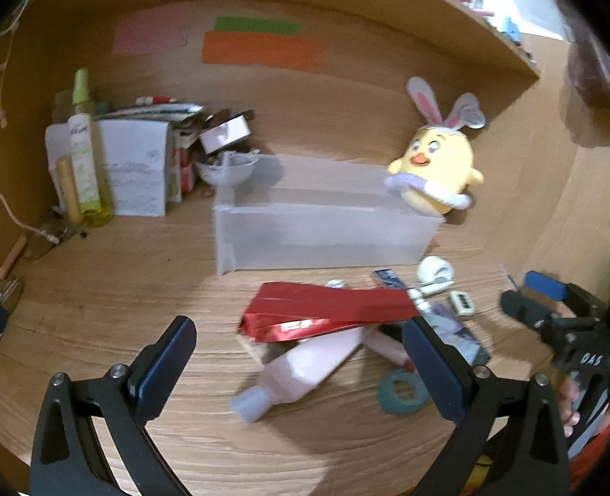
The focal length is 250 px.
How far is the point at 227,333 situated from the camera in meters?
0.189

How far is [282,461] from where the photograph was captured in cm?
11.5

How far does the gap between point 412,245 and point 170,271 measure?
0.907 ft

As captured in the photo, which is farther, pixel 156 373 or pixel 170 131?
pixel 170 131

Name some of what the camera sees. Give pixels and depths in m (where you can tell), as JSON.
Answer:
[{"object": "pink tube", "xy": [299, 370], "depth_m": 0.153}, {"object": "clear plastic bin", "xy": [324, 236]}, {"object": "white tape roll", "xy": [433, 269], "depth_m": 0.253}, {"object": "yellow-green spray bottle", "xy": [86, 154]}, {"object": "mahjong tile", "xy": [461, 303], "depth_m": 0.239}, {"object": "red foil packet", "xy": [324, 310], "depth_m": 0.168}]

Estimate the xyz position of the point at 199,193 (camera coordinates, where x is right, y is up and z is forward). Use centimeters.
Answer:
(-16.8, 8.7, 36.9)

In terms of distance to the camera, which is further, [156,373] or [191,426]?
[191,426]

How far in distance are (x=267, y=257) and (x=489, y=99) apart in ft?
1.662

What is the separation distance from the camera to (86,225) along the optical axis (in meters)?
0.249

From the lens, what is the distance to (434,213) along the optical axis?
0.281 m

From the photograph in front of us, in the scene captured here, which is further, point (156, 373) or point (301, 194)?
point (301, 194)

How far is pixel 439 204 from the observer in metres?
0.382

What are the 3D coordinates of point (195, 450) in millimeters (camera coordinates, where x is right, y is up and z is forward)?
(-69, -129, 108)

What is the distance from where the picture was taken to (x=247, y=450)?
0.385 feet

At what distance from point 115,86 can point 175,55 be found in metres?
0.125

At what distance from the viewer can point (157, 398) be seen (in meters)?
0.062

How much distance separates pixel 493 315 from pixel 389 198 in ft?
0.778

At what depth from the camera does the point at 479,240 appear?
0.404 meters
